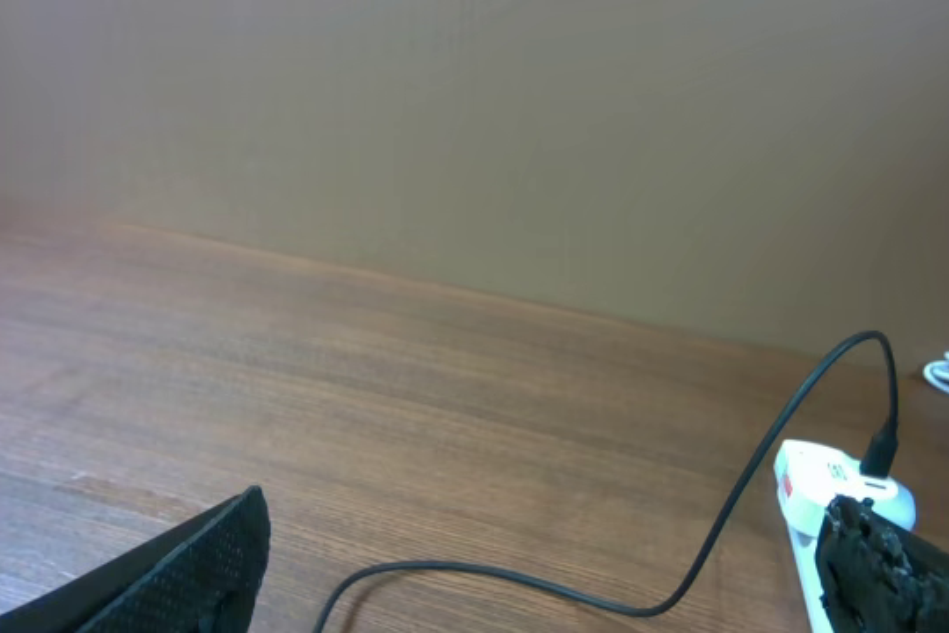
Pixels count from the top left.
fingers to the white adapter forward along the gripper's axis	19.9 centimetres.
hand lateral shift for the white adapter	15.9 centimetres right.
